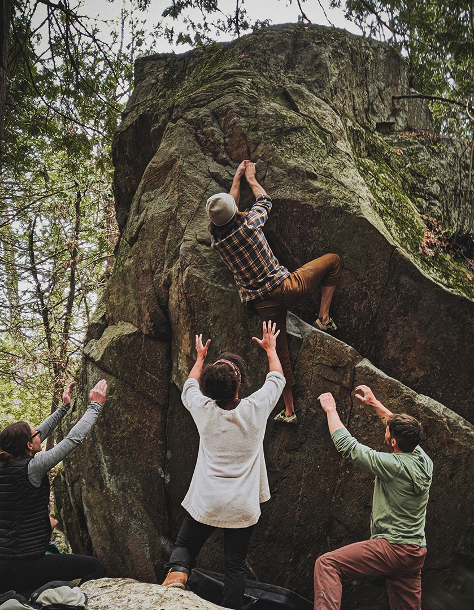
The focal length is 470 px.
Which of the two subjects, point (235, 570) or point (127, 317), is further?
point (127, 317)

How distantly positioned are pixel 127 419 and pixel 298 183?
3987mm

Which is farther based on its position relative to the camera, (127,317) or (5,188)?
(5,188)

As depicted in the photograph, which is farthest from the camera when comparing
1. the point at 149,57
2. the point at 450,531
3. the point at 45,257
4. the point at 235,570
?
the point at 45,257

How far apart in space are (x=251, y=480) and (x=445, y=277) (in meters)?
3.75

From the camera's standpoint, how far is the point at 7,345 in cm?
1386

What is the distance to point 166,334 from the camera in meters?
6.80

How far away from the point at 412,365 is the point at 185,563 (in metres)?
3.58

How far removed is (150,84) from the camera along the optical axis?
27.1ft

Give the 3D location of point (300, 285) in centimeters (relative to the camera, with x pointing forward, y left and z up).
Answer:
(547, -74, 22)

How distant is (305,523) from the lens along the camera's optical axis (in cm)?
597

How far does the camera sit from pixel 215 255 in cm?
622

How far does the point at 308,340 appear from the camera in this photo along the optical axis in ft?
19.2

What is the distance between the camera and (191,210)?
6504mm

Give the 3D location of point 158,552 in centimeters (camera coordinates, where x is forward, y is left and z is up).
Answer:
(638, 106, -332)

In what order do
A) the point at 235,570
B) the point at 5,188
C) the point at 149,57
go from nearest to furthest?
the point at 235,570, the point at 149,57, the point at 5,188

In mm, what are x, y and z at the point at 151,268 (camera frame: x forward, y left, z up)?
(6836, 1238, 525)

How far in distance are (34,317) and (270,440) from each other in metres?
9.58

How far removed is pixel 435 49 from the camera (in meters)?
8.02

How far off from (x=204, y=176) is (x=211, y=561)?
5.16m

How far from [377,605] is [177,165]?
20.8 feet

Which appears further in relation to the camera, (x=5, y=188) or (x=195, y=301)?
(x=5, y=188)

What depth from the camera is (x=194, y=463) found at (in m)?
6.42
